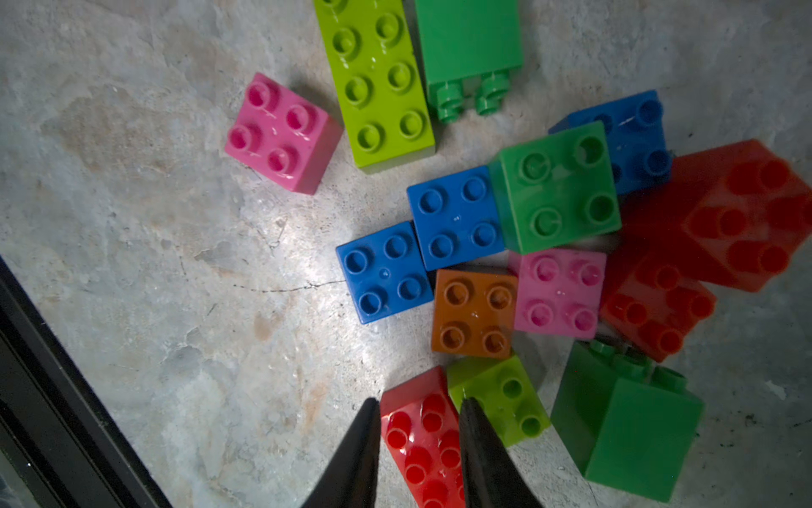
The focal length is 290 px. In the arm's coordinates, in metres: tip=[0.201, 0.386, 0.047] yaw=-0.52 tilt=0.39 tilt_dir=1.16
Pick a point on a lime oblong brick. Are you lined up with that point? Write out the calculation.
Lime oblong brick: pixel (377, 83)
Where the gripper would land: (419, 359)
Gap right in the picture: about -0.015 m
Gap up in the picture: about 0.105 m
Picture right, in the arm's axes = (cos(yaw), sin(yaw)) = (cos(-0.52), sin(-0.52)) = (0.868, -0.497)
Picture up, in the arm's axes = (-sin(yaw), cos(yaw)) = (0.497, 0.868)
Move = gap right * picture right + gap up * picture up = -0.015 * (0.868, -0.497) + 0.105 * (0.497, 0.868) = (0.039, 0.099) m
Goal = tip + move = (0.201, 0.386) + (0.039, 0.099) = (0.240, 0.485) m
Length of the move = sqrt(0.039^2 + 0.099^2) = 0.106 m
Lined up (within 0.02 m)? 0.106 >= 0.02, so no
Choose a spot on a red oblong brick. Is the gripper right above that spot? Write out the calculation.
Red oblong brick: pixel (421, 439)
Where the gripper would land: (419, 359)
Gap right in the picture: about 0.001 m
Gap up in the picture: about -0.025 m
Picture right, in the arm's axes = (cos(yaw), sin(yaw)) = (cos(-0.52), sin(-0.52)) = (0.868, -0.497)
Picture up, in the arm's axes = (-sin(yaw), cos(yaw)) = (0.497, 0.868)
Move = gap right * picture right + gap up * picture up = 0.001 * (0.868, -0.497) + (-0.025) * (0.497, 0.868) = (-0.012, -0.022) m
Goal = tip + move = (0.201, 0.386) + (-0.012, -0.022) = (0.189, 0.364) m
Length of the move = sqrt((-0.012)^2 + (-0.022)^2) = 0.025 m
Lined up (within 0.02 m)? 0.025 >= 0.02, so no
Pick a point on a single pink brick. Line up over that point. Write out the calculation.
Single pink brick: pixel (282, 132)
Where the gripper would land: (419, 359)
Gap right in the picture: about -0.052 m
Gap up in the picture: about 0.090 m
Picture right, in the arm's axes = (cos(yaw), sin(yaw)) = (cos(-0.52), sin(-0.52)) = (0.868, -0.497)
Picture up, in the arm's axes = (-sin(yaw), cos(yaw)) = (0.497, 0.868)
Move = gap right * picture right + gap up * picture up = -0.052 * (0.868, -0.497) + 0.090 * (0.497, 0.868) = (0.000, 0.104) m
Goal = tip + move = (0.201, 0.386) + (0.000, 0.104) = (0.201, 0.490) m
Length of the move = sqrt(0.000^2 + 0.104^2) = 0.104 m
Lined up before moving (within 0.02 m)? 0.104 >= 0.02, so no
